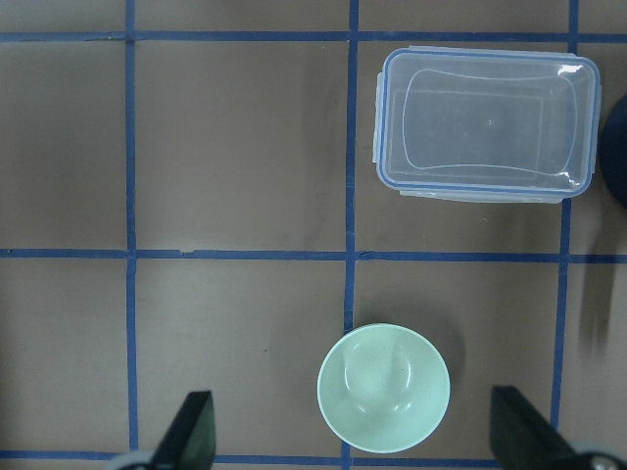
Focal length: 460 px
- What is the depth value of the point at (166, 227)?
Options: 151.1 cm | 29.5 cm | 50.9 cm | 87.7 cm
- 50.9 cm
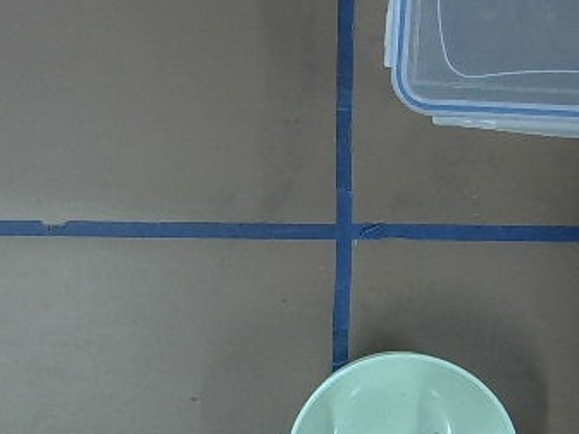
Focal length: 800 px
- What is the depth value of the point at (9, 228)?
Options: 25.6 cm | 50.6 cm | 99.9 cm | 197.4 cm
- 50.6 cm
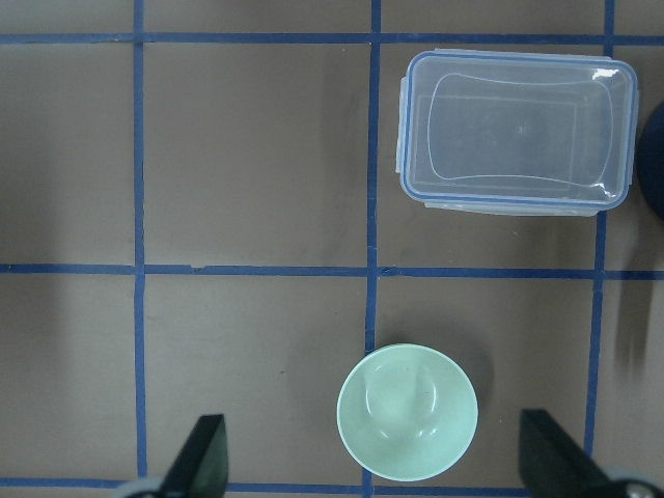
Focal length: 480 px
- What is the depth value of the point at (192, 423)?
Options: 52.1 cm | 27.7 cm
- 52.1 cm
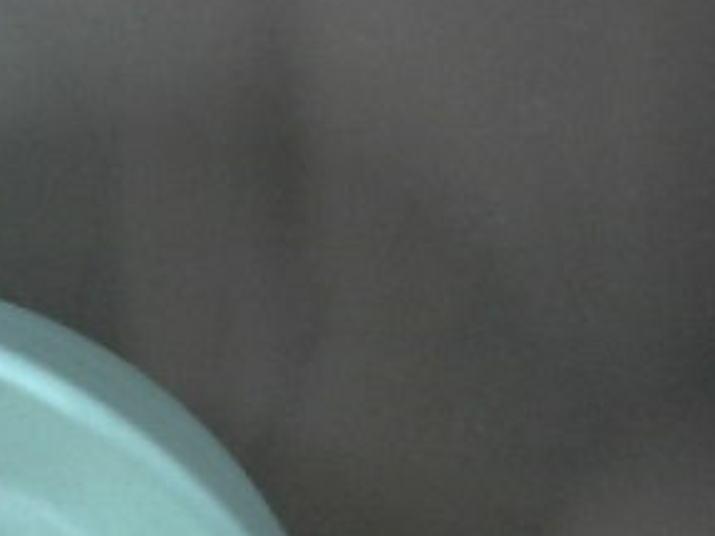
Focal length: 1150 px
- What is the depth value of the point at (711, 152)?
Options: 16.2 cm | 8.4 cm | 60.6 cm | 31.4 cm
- 16.2 cm
